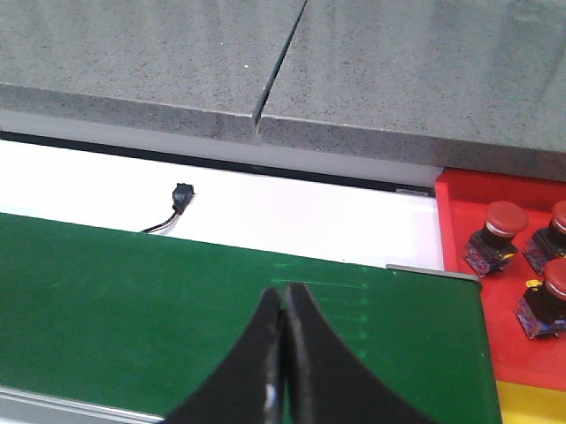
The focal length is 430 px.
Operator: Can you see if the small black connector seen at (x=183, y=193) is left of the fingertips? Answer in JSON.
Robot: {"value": true}
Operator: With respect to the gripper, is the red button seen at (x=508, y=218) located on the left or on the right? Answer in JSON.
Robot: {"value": "right"}
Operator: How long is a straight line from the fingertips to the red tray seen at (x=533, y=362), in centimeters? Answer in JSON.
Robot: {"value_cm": 36.3}
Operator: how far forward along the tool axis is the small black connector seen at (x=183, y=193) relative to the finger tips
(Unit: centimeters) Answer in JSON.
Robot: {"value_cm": 38.6}
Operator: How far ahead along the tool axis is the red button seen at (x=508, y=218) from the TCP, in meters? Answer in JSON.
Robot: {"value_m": 0.274}
